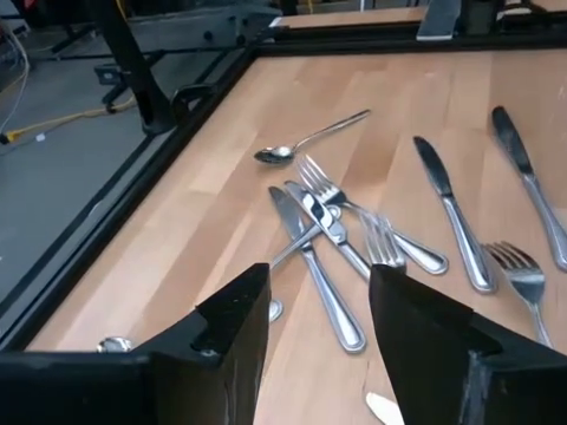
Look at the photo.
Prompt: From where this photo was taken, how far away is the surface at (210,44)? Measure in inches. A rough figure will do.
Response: The surface at (210,44) sits about 117 inches away.

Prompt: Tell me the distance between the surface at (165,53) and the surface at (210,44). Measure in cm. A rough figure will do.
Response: Around 40 centimeters, point to point.

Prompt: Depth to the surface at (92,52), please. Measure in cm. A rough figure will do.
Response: Somewhere near 352 centimeters.

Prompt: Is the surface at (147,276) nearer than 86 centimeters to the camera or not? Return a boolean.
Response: True

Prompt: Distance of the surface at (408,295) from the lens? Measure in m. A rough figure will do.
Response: The surface at (408,295) sits about 0.08 meters away.

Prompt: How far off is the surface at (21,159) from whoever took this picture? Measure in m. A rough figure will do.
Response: The surface at (21,159) sits about 2.43 meters away.

